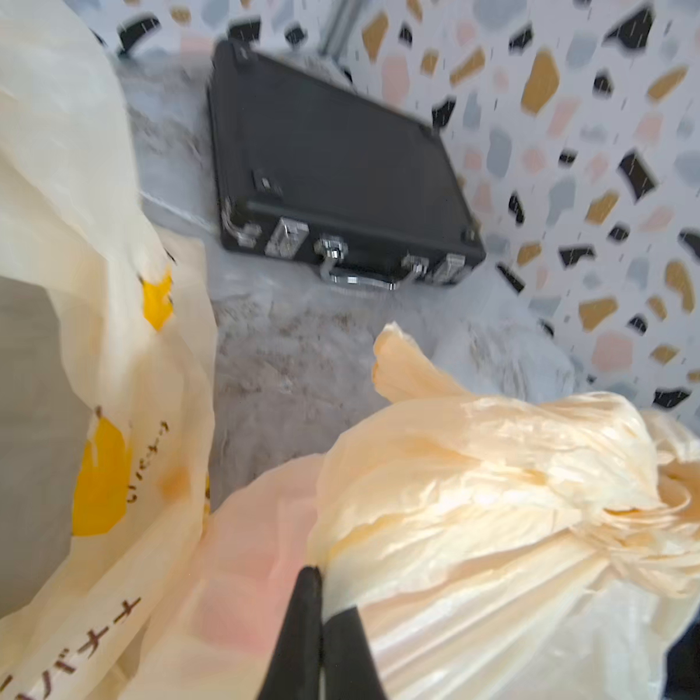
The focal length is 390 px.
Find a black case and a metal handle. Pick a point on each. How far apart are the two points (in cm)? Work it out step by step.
Black case: at (340, 195), depth: about 36.4 cm
Metal handle: at (328, 246), depth: about 36.0 cm
Gap in the image plane: about 4.7 cm
Depth gap = 36.4 - 36.0 = 0.4 cm
Total distance = sqrt(gap in the image plane^2 + depth gap^2) = sqrt(4.7^2 + 0.4^2) = 4.7 cm
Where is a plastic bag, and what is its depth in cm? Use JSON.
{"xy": [527, 501], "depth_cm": 10.9}
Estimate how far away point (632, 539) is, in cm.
12.9
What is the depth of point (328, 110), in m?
0.413
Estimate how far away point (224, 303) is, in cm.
33.9
